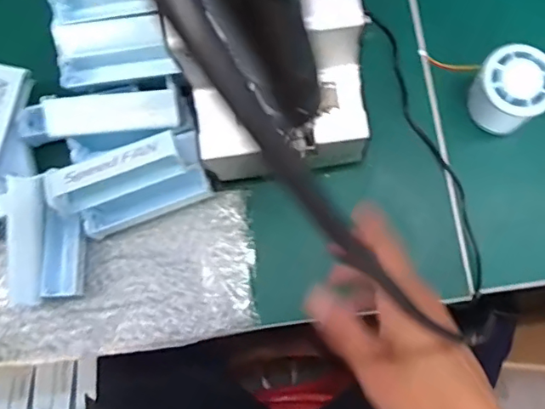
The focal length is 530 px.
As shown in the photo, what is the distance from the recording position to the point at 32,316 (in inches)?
17.93

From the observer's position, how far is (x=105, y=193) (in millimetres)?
429

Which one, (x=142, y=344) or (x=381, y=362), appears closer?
(x=381, y=362)

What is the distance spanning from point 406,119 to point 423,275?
0.442ft

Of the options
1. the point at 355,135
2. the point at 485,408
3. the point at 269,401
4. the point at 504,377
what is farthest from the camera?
the point at 504,377

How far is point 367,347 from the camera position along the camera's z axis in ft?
1.066

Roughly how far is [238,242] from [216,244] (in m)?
0.019

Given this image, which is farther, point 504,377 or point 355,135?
point 504,377

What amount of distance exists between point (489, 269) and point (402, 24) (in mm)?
226

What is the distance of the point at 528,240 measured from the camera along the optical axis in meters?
0.433

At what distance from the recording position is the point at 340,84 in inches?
15.14

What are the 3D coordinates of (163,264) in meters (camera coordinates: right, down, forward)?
(-0.088, 0.048, 0.454)

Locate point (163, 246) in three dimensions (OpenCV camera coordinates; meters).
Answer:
(-0.090, 0.034, 0.459)

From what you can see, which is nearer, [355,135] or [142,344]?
[355,135]

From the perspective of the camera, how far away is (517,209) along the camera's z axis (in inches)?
17.42

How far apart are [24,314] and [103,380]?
0.953 ft

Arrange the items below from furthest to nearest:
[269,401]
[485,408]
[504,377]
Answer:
[504,377] → [269,401] → [485,408]

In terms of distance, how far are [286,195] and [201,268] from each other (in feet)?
0.302

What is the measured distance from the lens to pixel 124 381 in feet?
2.363

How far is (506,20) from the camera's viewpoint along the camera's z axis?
18.62 inches

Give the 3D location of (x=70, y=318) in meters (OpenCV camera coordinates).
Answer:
(-0.162, 0.091, 0.453)

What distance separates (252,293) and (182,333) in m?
0.063

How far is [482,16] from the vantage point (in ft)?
1.562
